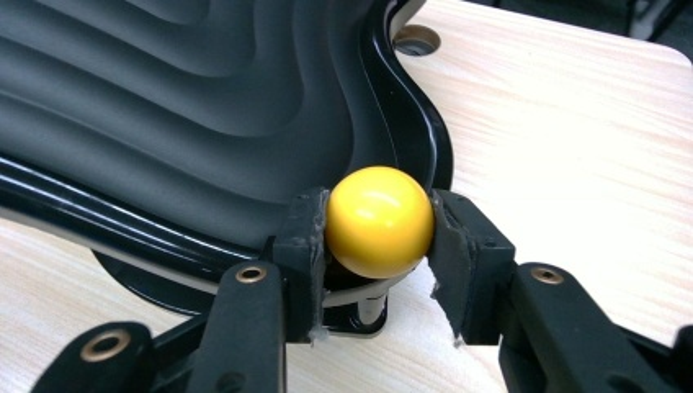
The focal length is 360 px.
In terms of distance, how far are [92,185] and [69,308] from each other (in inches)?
6.19

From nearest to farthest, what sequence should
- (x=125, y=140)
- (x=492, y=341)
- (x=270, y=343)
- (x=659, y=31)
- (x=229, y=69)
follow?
(x=270, y=343) → (x=492, y=341) → (x=125, y=140) → (x=229, y=69) → (x=659, y=31)

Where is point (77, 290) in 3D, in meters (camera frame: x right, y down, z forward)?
(-0.174, 0.061, 0.228)

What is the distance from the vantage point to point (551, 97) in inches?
12.22

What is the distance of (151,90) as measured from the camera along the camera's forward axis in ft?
0.46

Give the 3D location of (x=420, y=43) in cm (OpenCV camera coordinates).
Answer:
(7.7, -15.8, 36.7)

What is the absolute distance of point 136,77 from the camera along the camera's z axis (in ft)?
0.46

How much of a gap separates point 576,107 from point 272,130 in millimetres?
278

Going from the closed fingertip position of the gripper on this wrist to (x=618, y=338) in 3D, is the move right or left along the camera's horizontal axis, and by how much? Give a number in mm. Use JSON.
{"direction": "right", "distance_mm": 34}

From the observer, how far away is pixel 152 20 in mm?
153

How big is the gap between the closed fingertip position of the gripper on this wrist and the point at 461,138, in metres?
0.20

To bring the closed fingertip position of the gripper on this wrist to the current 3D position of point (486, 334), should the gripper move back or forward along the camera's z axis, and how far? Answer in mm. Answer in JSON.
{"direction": "back", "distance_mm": 32}

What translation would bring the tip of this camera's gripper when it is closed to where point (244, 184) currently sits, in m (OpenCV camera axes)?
(-0.049, -0.011, 0.029)

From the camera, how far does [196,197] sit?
5.12 inches

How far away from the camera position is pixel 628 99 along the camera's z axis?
1.012 feet

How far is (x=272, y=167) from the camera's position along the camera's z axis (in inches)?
5.92

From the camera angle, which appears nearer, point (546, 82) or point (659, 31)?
point (546, 82)

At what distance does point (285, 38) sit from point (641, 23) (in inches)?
65.29

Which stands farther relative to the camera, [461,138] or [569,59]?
[569,59]

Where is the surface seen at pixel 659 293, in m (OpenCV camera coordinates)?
(0.198, 0.062, 0.223)

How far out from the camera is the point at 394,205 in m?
0.10

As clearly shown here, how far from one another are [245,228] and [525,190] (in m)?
0.22

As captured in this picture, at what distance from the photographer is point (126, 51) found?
14.4cm

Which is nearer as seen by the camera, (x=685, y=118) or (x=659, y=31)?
(x=685, y=118)

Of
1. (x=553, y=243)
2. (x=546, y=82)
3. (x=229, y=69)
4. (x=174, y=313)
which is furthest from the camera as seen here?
(x=546, y=82)

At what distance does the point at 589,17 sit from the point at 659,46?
1308 mm

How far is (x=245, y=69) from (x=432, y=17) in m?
0.28
